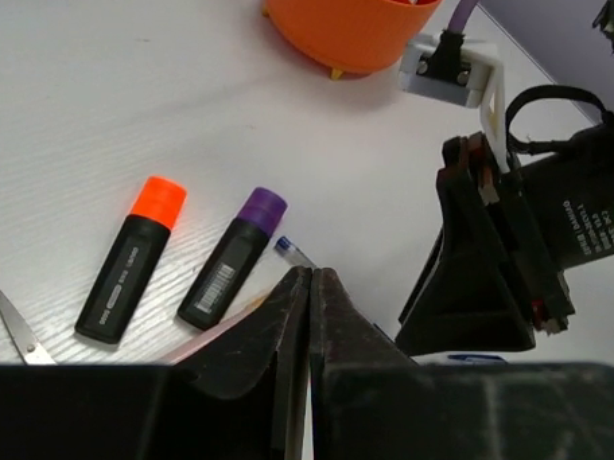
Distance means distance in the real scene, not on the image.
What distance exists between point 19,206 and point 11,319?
0.069m

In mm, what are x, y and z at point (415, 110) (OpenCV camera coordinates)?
(104, -114, 499)

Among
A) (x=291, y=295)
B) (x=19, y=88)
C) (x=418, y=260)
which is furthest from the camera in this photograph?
(x=418, y=260)

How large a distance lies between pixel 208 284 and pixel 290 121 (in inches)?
6.72

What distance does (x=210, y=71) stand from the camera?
41.9 centimetres

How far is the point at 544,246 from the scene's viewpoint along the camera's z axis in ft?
0.762

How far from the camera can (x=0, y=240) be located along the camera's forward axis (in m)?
0.291

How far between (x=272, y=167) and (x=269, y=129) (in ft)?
0.123

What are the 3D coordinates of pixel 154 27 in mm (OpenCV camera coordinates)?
(-121, -161, 420)

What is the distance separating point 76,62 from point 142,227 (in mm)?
149

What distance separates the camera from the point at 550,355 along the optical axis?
0.404 meters

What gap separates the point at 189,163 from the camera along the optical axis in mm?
365

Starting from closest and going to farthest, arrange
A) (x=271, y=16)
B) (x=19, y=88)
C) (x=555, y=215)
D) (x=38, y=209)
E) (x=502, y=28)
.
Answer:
1. (x=555, y=215)
2. (x=38, y=209)
3. (x=19, y=88)
4. (x=271, y=16)
5. (x=502, y=28)

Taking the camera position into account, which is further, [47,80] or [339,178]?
[339,178]

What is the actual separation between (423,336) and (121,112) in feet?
0.819

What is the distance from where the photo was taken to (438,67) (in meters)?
0.231

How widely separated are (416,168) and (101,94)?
0.843 ft

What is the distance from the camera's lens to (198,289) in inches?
12.15

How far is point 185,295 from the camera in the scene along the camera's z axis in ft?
1.034

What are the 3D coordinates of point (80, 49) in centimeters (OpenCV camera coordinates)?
(-16.2, -13.0, 38.0)

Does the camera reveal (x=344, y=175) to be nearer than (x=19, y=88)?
No

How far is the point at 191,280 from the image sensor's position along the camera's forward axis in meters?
0.322

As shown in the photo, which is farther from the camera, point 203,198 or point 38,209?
point 203,198
